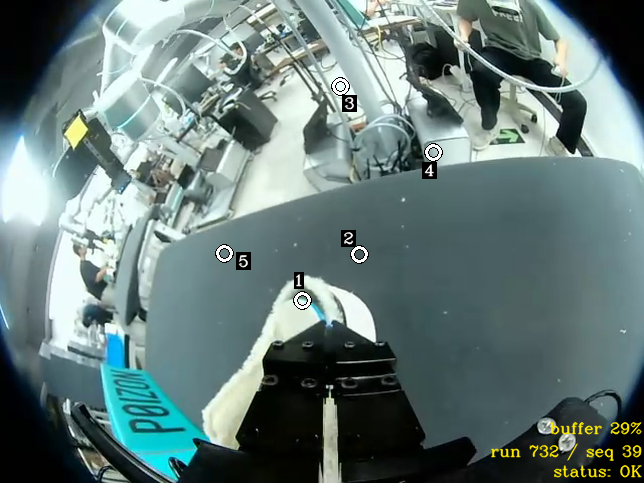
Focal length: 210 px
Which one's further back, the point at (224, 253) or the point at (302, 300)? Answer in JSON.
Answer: {"result": "point at (224, 253)"}
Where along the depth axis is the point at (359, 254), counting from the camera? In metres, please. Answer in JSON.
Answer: {"result_m": 0.197}
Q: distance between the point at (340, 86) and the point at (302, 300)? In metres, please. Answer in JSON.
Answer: {"result_m": 2.310}
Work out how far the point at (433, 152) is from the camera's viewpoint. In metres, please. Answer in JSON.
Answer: {"result_m": 0.736}
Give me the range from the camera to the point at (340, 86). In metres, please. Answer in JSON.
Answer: {"result_m": 1.722}
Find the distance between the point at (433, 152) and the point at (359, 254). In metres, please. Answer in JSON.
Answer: {"result_m": 0.784}
